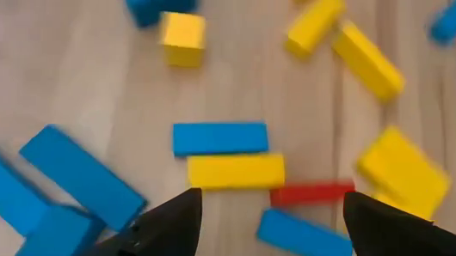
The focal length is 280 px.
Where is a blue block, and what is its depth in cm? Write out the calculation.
Pixel: (52, 153)
Opposite edges: (69, 193), (97, 160)
Apparent size = sqrt((97 - 69)^2 + (193 - 160)^2) = 43 px
Physical size ≈ 2.9 cm
Depth = focal length * physical size / apparent size = 280 * 2.9 / 43 = 18.9 cm
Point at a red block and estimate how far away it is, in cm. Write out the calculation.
Pixel: (297, 193)
Opposite edges: (270, 197), (355, 188)
Apparent size = sqrt((355 - 270)^2 + (197 - 188)^2) = 85 px
Physical size ≈ 6.9 cm
Depth = focal length * physical size / apparent size = 280 * 6.9 / 85 = 22.7 cm
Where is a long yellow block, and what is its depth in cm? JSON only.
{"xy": [312, 25], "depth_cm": 26.1}
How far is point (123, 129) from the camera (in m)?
0.223
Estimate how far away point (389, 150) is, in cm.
24.5
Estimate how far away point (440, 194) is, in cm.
24.5
